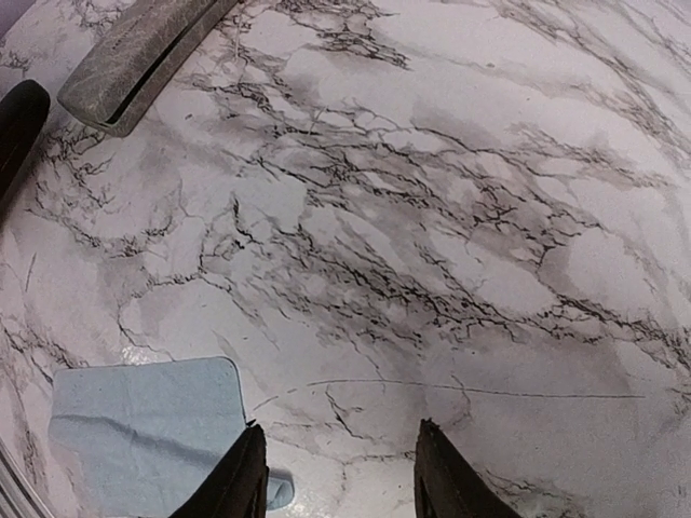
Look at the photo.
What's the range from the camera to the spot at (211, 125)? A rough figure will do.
21 centimeters.

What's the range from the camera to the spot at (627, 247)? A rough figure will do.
17 centimeters.

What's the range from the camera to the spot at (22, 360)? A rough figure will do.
19 centimeters.

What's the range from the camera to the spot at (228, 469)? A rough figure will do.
7 centimeters.

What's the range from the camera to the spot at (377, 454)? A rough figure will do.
16 centimeters.

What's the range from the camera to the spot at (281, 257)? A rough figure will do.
19 centimeters.

